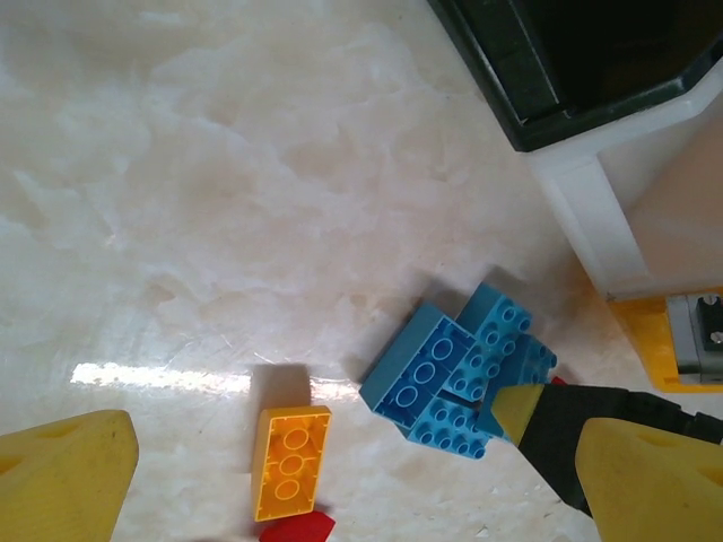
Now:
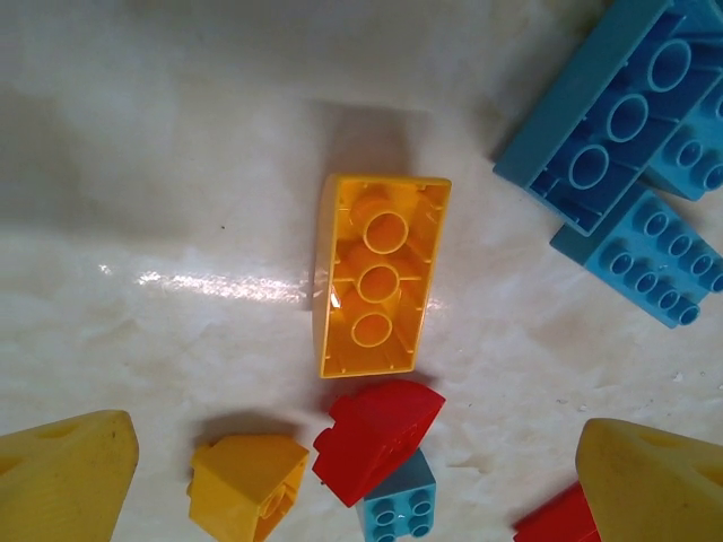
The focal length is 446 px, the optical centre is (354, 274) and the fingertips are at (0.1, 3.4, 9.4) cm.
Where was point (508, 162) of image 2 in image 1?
[366, 389]
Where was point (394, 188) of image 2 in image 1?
[300, 418]
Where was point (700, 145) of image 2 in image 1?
[465, 380]
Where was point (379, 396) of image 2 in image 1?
[291, 526]
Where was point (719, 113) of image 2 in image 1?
[474, 363]
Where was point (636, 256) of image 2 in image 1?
[438, 429]
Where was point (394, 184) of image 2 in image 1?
[300, 416]
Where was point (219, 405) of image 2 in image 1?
[184, 538]
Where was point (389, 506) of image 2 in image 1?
out of view
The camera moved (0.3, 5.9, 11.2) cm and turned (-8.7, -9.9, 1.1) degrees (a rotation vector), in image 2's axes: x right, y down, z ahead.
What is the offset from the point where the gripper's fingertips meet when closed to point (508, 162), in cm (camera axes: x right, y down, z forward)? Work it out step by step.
In image 1: (366, 389)
Lens distortion: small
With the camera's turn undone = (366, 389) rotated by (8.7, 9.9, -1.1) degrees = (445, 319)
Disparity in y = 319 - 162 = 157 px
Pixels from centre = 319 - 274 = 45 px
Depth = (focal length × move down - pixels from centre × move ahead) / disparity = (446 × 5.9 - 45 × 11.2) / 157 = (2631.4 - 504) / 157 = 2127.4 / 157 = 13.6 cm
Right of the camera = (x - centre x) × depth / focal length = (508 - 354) × 13.6 / 446 = 4.7 cm
Down from the camera = (y - centre y) × depth / focal length = (162 - 274) × 13.6 / 446 = -3.4 cm
From the fingertips = (right, down, depth) - fingertips = (4.7, -3.4, 13.6) - (0.1, 3.4, 9.4) = (4.6, -6.8, 4.2) cm
Between the fingers? no
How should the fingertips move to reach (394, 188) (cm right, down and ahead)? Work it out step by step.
In image 1: (300, 418)
Lens distortion: small
With the camera's turn undone = (300, 418) rotated by (8.7, 9.9, -1.1) degrees = (380, 346)
Disparity in y = 346 - 188 = 158 px
Pixels from centre = 346 - 274 = 72 px
Depth = (focal length × move down - pixels from centre × move ahead) / disparity = (446 × 5.9 - 72 × 11.2) / 158 = (2631.4 - 806.4) / 158 = 1825 / 158 = 11.6 cm
Right of the camera = (x - centre x) × depth / focal length = (394 - 354) × 11.6 / 446 = 1.0 cm
Down from the camera = (y - centre y) × depth / focal length = (188 - 274) × 11.6 / 446 = -2.2 cm
From the fingertips = (right, down, depth) - fingertips = (1.0, -2.2, 11.6) - (0.1, 3.4, 9.4) = (0.9, -5.6, 2.2) cm
Between the fingers? no
